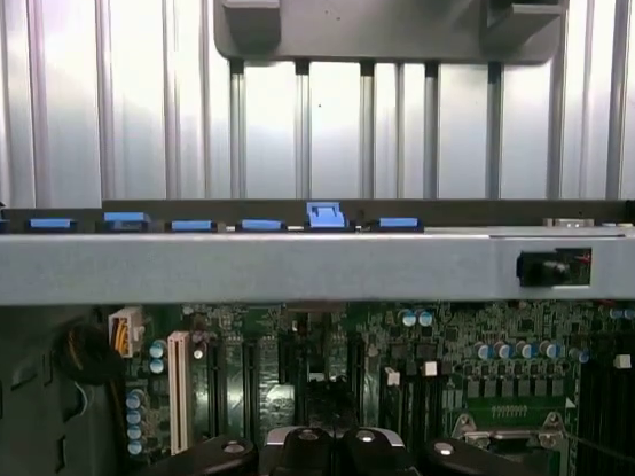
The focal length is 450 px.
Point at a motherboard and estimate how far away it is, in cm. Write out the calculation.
Position in the image: (485, 374)
Endpoints: (125, 381), (579, 391)
Span in pixels = sqrt((579 - 125)^2 + (391 - 381)^2) = 454 px
Actual span ≈ 27.3 cm
Depth = focal length * actual span / span in pixels = 450 * 27.3 / 454 = 27.1 cm
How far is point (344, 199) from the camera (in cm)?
26.4
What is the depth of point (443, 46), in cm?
26.9
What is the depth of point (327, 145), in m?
0.28
